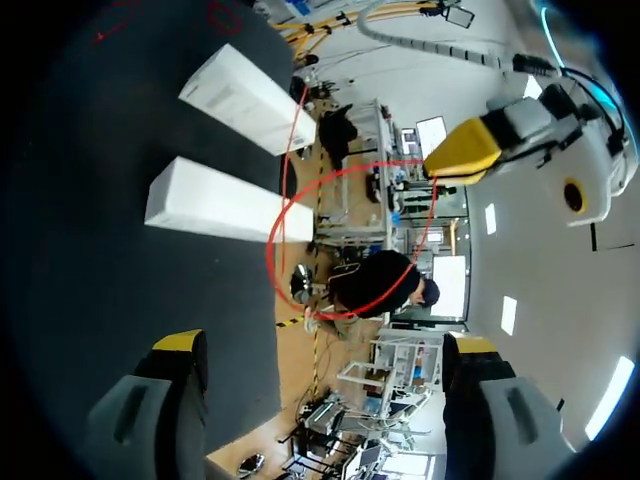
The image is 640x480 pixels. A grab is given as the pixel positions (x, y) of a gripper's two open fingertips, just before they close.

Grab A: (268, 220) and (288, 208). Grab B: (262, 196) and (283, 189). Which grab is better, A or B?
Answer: A

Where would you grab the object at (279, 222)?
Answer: [[270, 198], [286, 224]]

